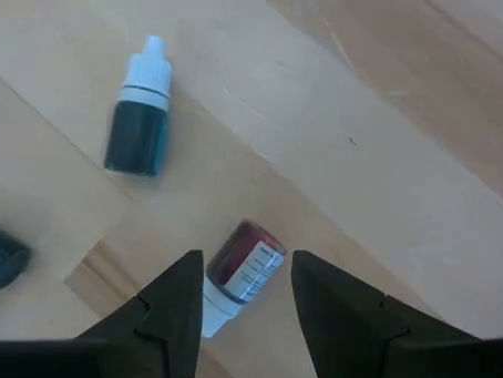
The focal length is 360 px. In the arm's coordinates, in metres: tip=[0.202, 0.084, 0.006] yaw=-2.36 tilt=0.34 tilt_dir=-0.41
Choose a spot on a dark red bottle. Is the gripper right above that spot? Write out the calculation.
Dark red bottle: at (245, 264)
Where the gripper would land: (249, 258)
Error right in the image ≈ -0.001 m
Error up in the image ≈ -0.001 m
Image right, in the arm's axes = (cos(yaw), sin(yaw)) = (cos(-2.36), sin(-2.36)) = (-0.710, -0.704)
Image up, in the arm's axes = (-sin(yaw), cos(yaw)) = (0.704, -0.710)
Move = error right × image right + error up × image up = -0.001 × (-0.710, -0.704) + (-0.001) × (0.704, -0.710) = (0.000, 0.001) m
New position = tip + move = (0.202, 0.084) + (0.000, 0.001) = (0.202, 0.085) m
Length of the move = √(0.000² + 0.001²) = 0.001 m
Lined up (within 0.02 m)? 0.001 < 0.02, so yes
